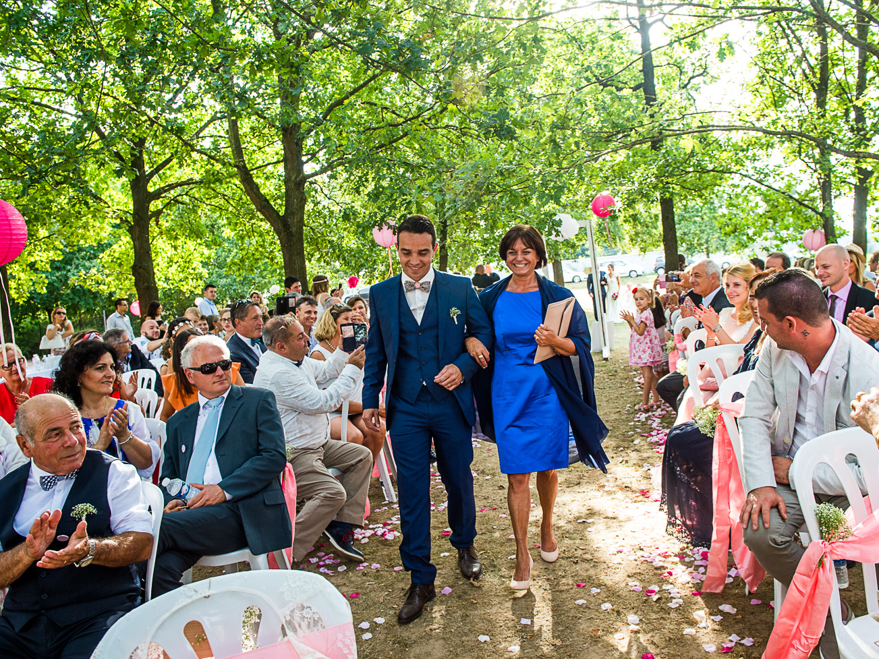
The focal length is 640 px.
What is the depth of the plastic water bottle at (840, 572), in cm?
285.2
